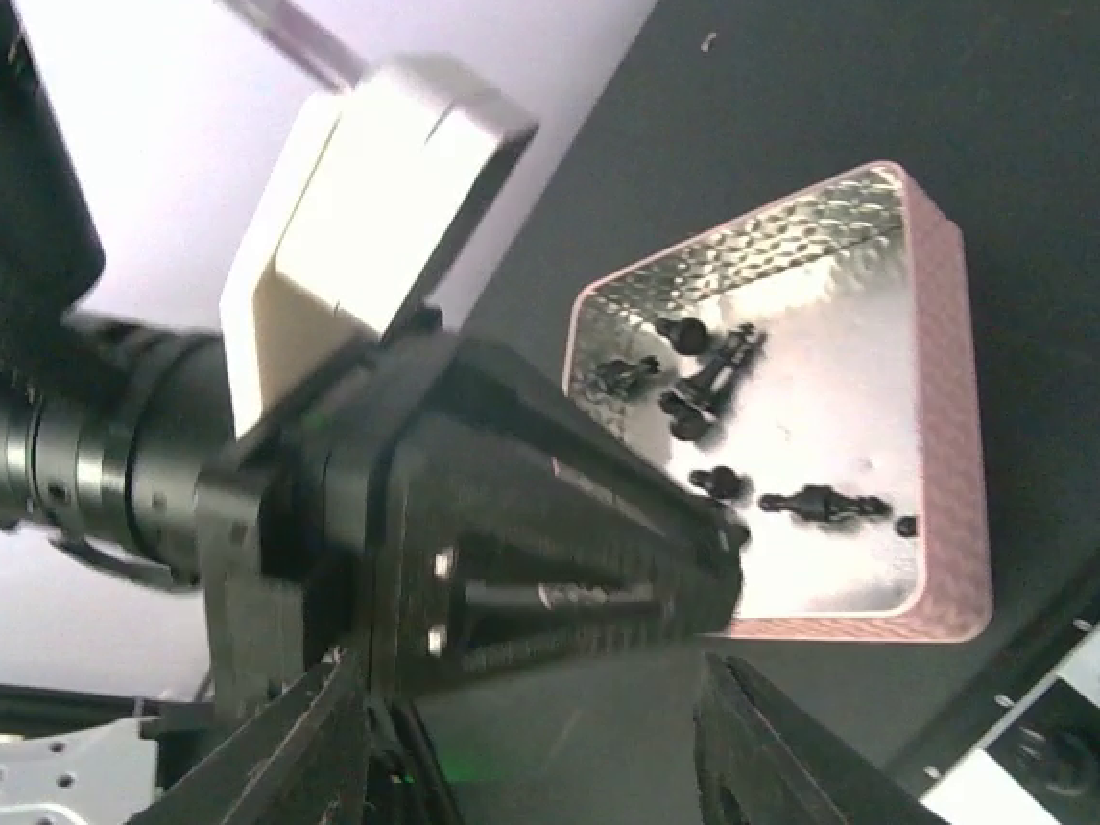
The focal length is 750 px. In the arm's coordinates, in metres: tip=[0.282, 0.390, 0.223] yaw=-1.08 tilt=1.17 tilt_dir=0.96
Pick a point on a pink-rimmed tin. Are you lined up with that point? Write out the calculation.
Pink-rimmed tin: at (949, 436)
Spot straight below the gripper: (1037, 784)
Error right in the image ~ 0.010 m, ignoring height (the point only appears left of the landing spot because of the viewpoint)
Error up in the image ~ 0.105 m
Image right, in the arm's axes = (cos(yaw), sin(yaw)) = (cos(-1.08), sin(-1.08)) = (0.471, -0.882)
Image up, in the arm's axes = (-sin(yaw), cos(yaw)) = (0.882, 0.471)
Move = error right * image right + error up * image up = 0.010 * (0.471, -0.882) + 0.105 * (0.882, 0.471) = (0.097, 0.041) m
Target = tip + move = (0.282, 0.390) + (0.097, 0.041) = (0.379, 0.431) m
Distance to move = sqrt(0.097**2 + 0.041**2) = 0.105 m
Lined up (within 0.02 m)? 0.105 >= 0.02, so no
